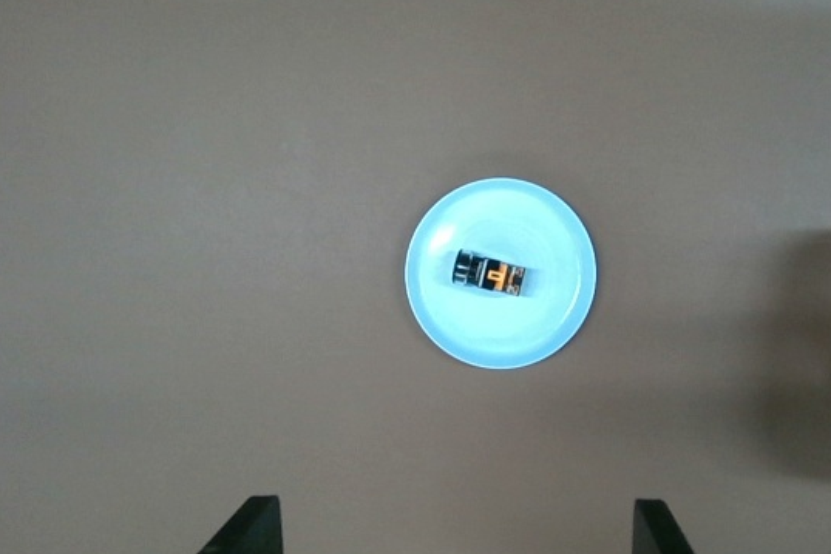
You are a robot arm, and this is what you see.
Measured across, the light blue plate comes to 186 mm.
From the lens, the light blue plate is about 593 mm away.
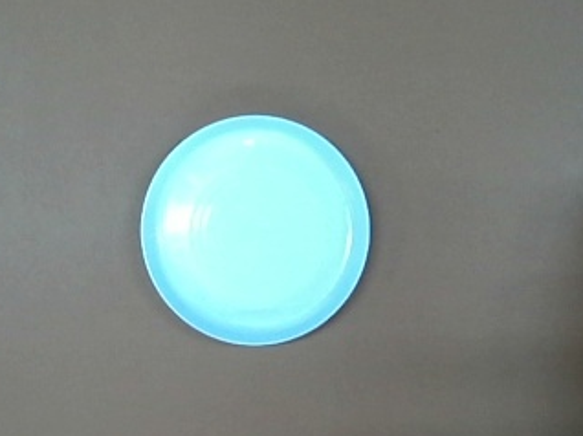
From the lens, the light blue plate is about 589 mm away.
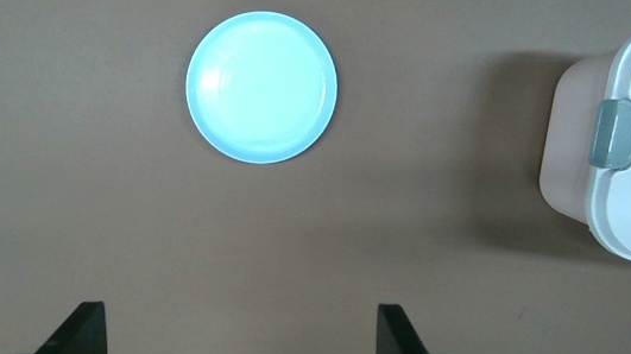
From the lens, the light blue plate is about 579 mm away.
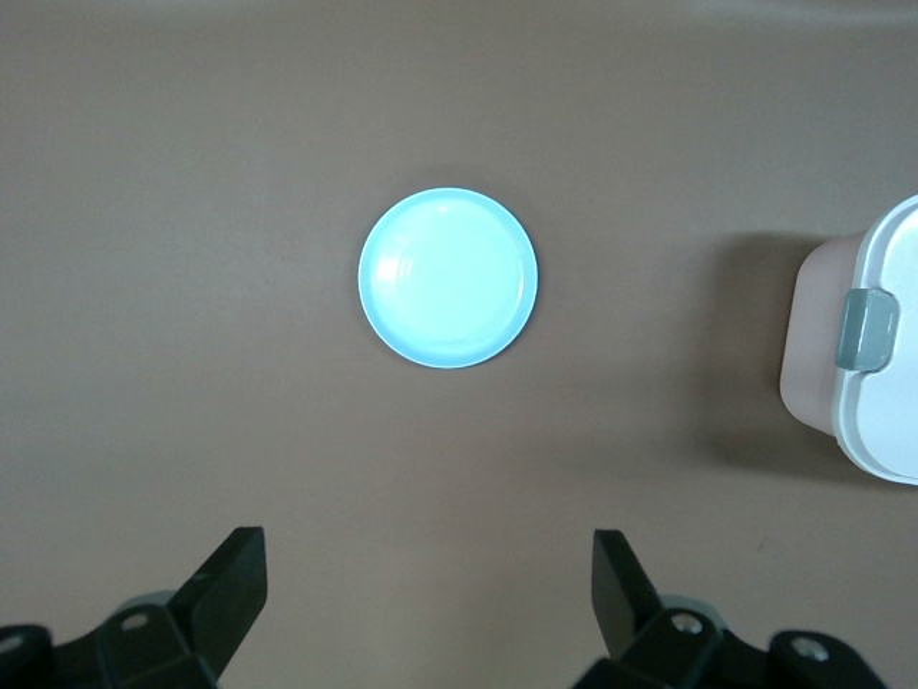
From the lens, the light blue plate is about 589 mm away.
